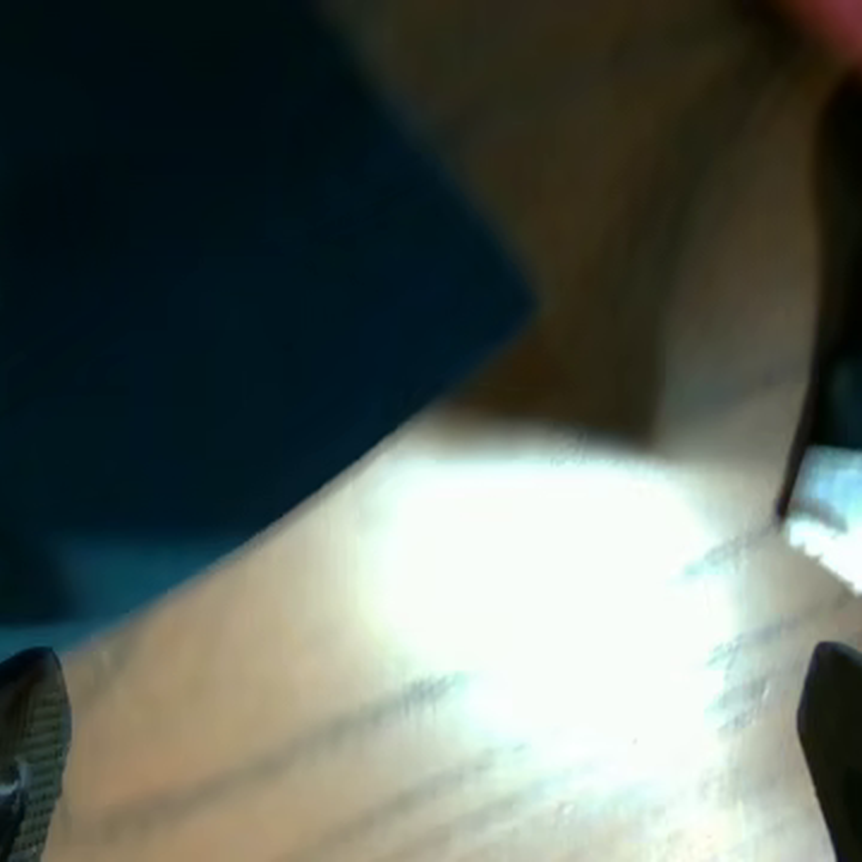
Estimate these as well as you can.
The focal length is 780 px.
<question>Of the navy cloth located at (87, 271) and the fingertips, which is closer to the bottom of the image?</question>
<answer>the fingertips</answer>
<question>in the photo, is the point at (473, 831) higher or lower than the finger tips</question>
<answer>lower</answer>
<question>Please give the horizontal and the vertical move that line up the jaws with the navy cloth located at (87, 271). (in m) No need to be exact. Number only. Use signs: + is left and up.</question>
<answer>0.05, 0.04</answer>
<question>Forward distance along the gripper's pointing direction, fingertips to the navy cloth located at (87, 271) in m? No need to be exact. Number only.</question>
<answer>0.05</answer>
